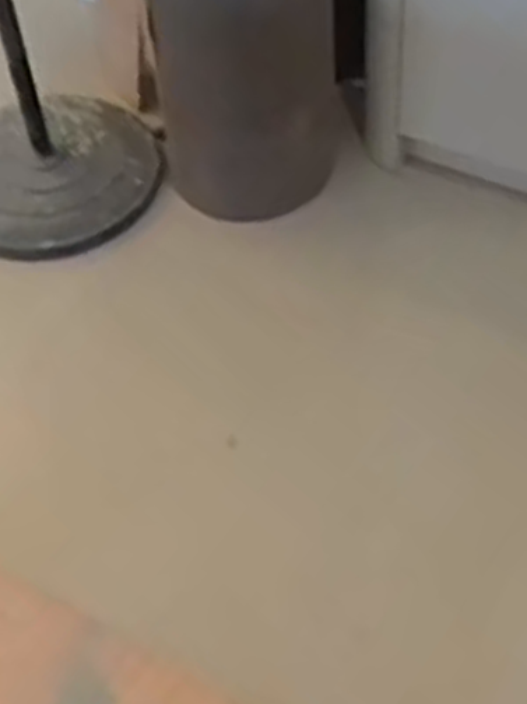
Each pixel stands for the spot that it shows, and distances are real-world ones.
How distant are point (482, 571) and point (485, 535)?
0.061 m

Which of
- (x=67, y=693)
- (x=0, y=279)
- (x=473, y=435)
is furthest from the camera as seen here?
(x=0, y=279)

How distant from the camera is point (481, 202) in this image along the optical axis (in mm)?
2072

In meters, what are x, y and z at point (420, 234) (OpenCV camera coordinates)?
(0.308, -0.231, 2.165)

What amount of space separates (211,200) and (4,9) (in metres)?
0.486

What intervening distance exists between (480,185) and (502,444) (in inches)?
21.46

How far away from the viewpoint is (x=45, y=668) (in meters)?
0.697

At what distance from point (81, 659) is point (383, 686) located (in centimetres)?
127.7

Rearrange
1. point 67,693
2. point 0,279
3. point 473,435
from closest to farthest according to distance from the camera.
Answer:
1. point 67,693
2. point 473,435
3. point 0,279

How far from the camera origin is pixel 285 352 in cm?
187.3

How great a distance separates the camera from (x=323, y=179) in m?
2.064

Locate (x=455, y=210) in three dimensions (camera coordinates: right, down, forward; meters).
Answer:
(0.367, -0.271, 2.109)

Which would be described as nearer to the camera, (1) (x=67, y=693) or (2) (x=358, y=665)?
(1) (x=67, y=693)

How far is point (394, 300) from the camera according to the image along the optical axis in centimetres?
184.9

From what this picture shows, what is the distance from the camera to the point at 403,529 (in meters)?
1.847

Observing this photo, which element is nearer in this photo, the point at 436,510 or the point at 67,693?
the point at 67,693

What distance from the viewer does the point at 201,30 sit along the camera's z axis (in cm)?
176.5

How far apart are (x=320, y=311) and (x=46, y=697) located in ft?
4.046

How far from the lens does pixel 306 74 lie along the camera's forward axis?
1.932 m

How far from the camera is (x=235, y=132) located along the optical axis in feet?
6.287

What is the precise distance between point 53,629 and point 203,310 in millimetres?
1222

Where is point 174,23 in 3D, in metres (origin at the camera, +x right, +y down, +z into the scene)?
(-0.141, -0.520, 1.752)
